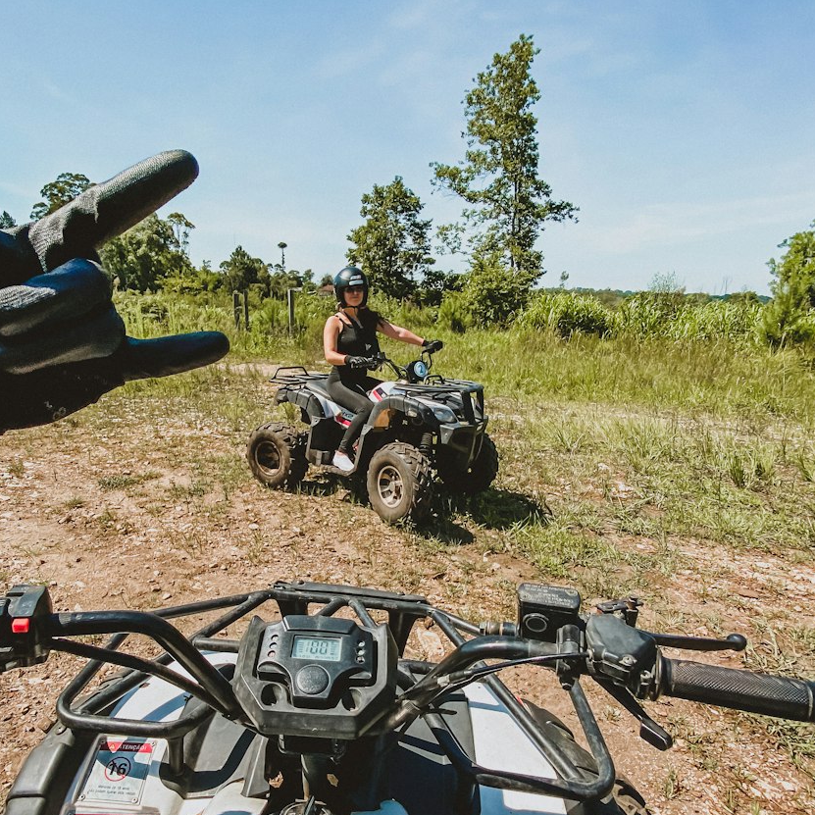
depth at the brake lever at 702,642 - 0.823 meters
